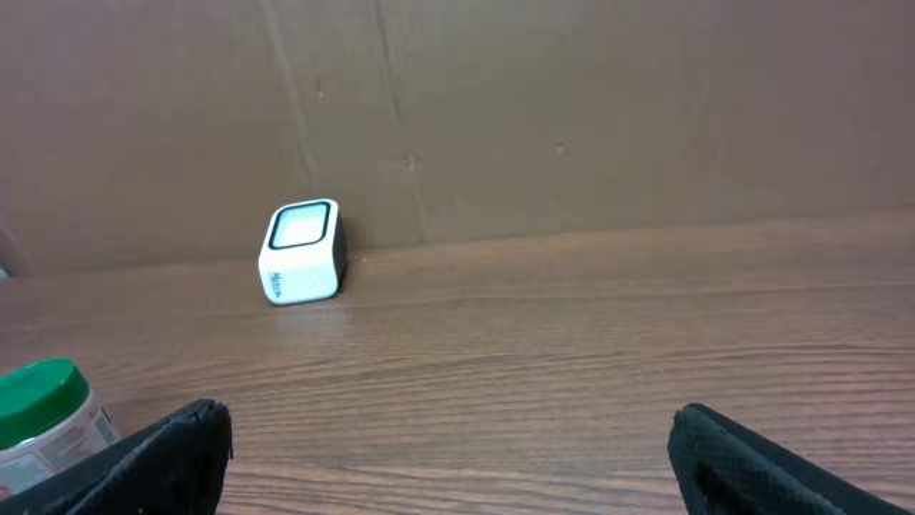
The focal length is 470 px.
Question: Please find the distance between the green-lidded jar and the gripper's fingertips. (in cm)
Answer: About 36.4 centimeters.

